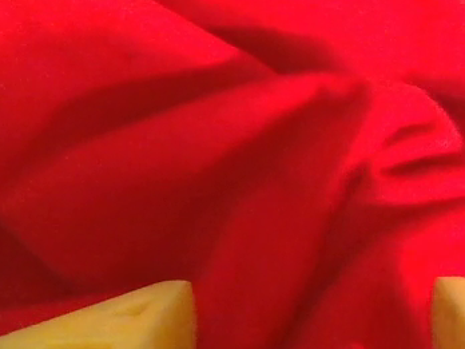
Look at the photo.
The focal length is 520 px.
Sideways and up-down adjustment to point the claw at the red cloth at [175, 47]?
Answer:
Left: 3.2 centimeters / up: 3.2 centimeters.
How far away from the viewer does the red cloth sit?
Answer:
12.3 centimeters.
